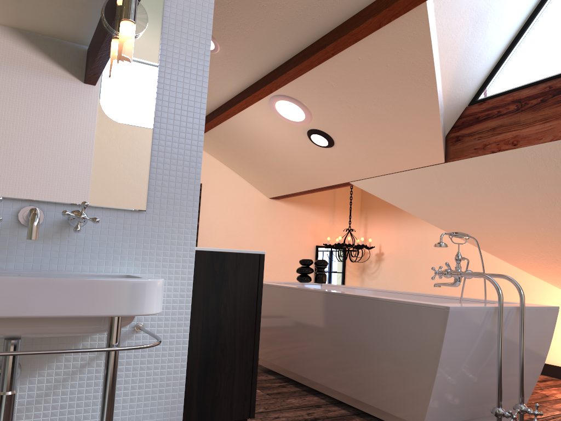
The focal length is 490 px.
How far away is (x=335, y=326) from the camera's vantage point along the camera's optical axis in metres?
2.80

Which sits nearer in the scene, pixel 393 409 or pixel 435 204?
pixel 393 409

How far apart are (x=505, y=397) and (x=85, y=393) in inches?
80.4

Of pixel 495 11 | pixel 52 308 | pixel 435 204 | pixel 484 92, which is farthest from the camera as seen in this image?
pixel 435 204

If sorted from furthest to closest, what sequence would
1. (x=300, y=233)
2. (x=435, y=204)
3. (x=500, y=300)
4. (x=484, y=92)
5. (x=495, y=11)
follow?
(x=300, y=233) > (x=435, y=204) > (x=484, y=92) > (x=495, y=11) > (x=500, y=300)

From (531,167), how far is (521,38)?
2.63 feet

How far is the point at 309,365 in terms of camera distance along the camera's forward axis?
9.99 feet

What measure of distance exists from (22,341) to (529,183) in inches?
111

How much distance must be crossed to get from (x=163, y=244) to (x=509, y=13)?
254 cm

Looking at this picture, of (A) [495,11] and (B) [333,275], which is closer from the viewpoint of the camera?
(A) [495,11]

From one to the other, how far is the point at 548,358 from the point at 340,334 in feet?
7.42

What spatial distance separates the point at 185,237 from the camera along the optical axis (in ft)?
4.98

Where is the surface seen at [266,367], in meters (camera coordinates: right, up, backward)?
(-0.10, -1.03, -3.65)

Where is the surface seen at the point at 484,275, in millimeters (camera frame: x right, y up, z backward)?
(963, -215, -2297)

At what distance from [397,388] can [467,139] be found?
1.75m

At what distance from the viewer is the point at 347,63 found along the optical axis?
294cm

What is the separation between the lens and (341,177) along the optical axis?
430cm

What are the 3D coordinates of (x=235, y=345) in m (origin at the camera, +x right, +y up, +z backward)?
(-0.17, -0.44, -1.86)

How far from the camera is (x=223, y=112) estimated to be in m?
4.08

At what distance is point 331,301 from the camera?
2.85 m

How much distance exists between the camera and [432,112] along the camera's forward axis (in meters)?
2.99

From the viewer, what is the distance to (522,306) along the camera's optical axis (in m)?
2.29

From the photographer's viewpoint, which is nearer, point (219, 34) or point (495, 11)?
point (495, 11)
